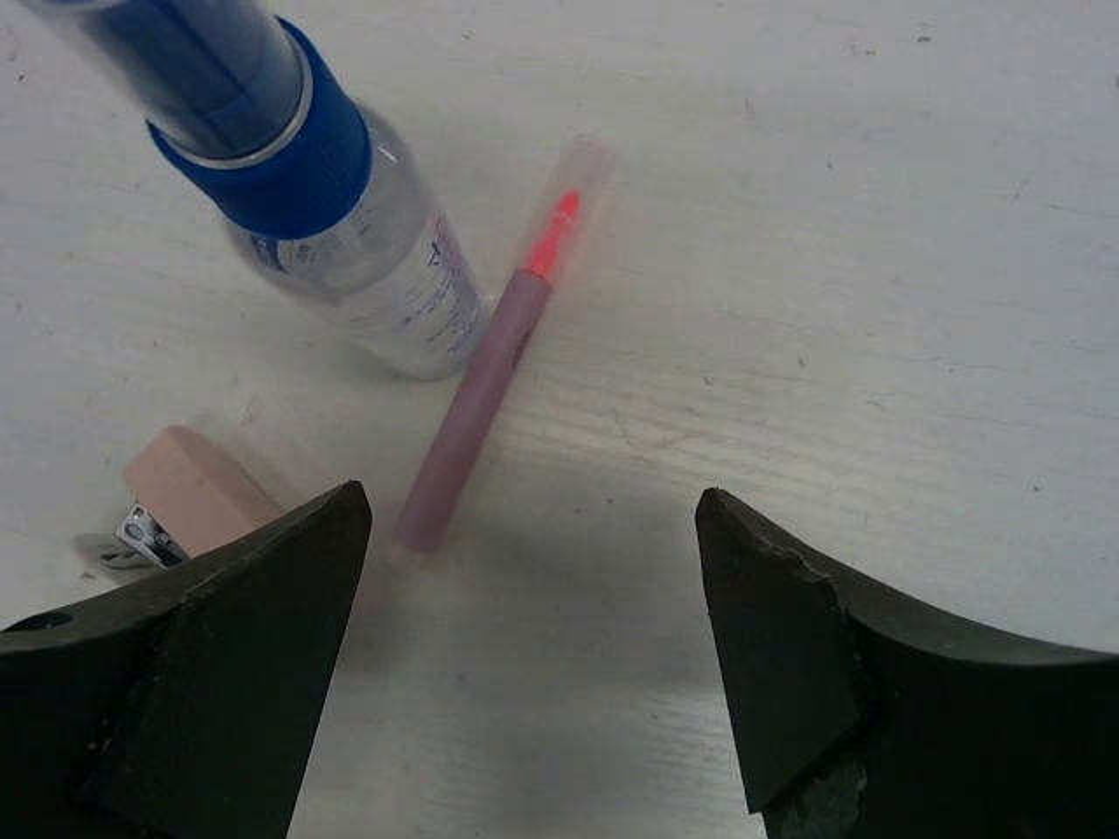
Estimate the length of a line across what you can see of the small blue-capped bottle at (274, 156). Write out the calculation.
True size ~ 2.1 cm
Edge pixels: (217, 205), (345, 96)
Size in the image = sqrt((345 - 217)**2 + (205 - 96)**2) = 168 px
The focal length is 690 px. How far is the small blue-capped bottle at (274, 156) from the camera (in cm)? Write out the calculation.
Distance = focal length * true size / size in the image = 690 * 2.1 / 168 = 8.6 cm
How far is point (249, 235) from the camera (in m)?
0.09
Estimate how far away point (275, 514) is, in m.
0.17
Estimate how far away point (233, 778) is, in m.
0.09
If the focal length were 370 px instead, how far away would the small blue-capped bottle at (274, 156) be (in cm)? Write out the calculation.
Distance = focal length * true size / size in the image = 370 * 2.1 / 168 = 4.6 cm
